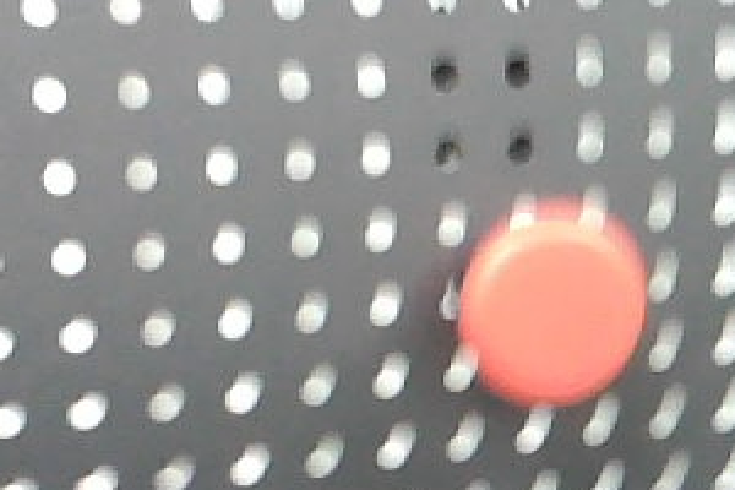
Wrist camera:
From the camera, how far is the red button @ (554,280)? It's roughly 24.5 cm from the lens.
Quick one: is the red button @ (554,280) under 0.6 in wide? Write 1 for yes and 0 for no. 0
